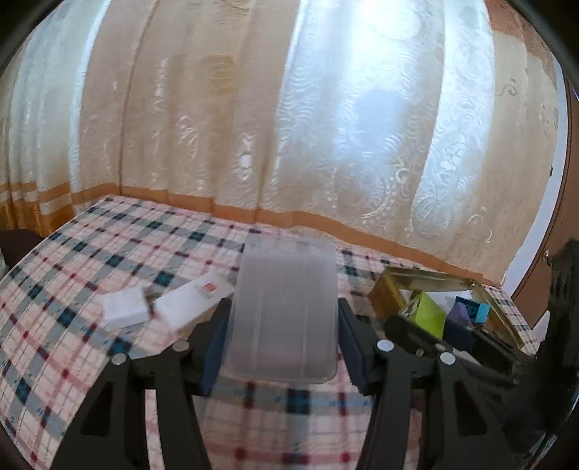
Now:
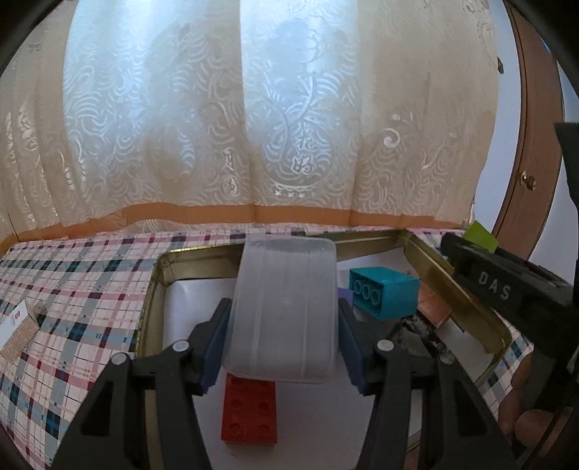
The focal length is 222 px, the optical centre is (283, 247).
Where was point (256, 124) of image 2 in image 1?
[420, 193]
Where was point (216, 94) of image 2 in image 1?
[412, 167]
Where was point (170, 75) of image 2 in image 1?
[383, 133]
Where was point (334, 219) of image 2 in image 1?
[433, 264]
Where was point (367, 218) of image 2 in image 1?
[449, 267]
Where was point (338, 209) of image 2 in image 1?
[437, 258]
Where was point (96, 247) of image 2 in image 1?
[267, 237]
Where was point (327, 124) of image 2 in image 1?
[454, 206]
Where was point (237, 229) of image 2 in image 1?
[383, 256]
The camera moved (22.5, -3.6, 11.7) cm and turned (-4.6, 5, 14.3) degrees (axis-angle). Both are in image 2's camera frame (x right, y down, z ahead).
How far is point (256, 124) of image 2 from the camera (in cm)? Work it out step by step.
In image 1: (420, 193)
Lens distortion: too large to triangulate
Estimated depth ~ 24.3 cm
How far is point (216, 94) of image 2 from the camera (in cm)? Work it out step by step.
In image 1: (412, 167)
Lens distortion: too large to triangulate
Estimated depth ~ 19.9 cm
